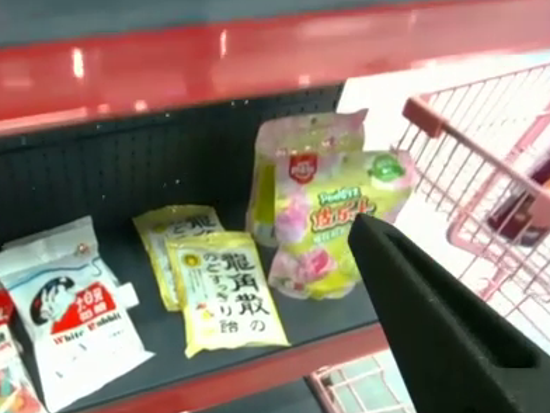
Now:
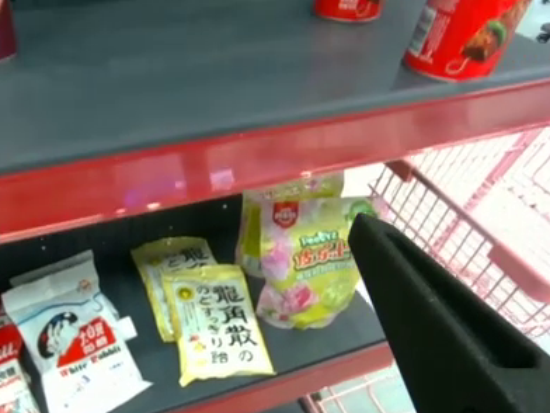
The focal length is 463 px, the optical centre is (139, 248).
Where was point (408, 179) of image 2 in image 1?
[437, 134]
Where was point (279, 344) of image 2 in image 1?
[293, 315]
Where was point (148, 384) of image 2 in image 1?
[150, 354]
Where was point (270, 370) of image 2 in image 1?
[283, 341]
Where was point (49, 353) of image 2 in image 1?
[43, 319]
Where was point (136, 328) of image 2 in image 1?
[138, 295]
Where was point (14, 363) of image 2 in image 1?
[4, 328]
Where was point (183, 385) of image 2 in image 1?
[188, 356]
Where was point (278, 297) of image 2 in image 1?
[293, 262]
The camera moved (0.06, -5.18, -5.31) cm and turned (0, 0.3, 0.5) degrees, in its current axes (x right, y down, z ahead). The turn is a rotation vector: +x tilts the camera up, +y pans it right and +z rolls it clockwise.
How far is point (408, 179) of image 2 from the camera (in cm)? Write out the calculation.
In image 1: (437, 134)
Lens distortion: small
With the camera's turn undone = (437, 134) rotated by (0, -0.3, -0.5) degrees = (433, 132)
Parallax in y = 132 − 179 = -47 px
Pixels from centre = 132 − 248 = -116 px
Depth = (focal length × move down − pixels from centre × move ahead) / parallax = (463 × (-5.18) − (-116) × (-5.31)) / (-47) = (-2398.34 − 615.96) / (-47) = -3014.3 / (-47) = 64.1 cm
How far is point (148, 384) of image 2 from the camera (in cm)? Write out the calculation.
In image 1: (150, 354)
Lens distortion: small
With the camera's turn undone = (150, 354) rotated by (0, -0.3, -0.5) degrees = (148, 354)
Parallax in y = 354 − 384 = -30 px
Pixels from centre = 354 − 248 = 106 px
Depth = (focal length × move down − pixels from centre × move ahead) / parallax = (463 × (-5.18) − 106 × (-5.31)) / (-30) = (-2398.34 − (-562.86)) / (-30) = -1835.48 / (-30) = 61.2 cm
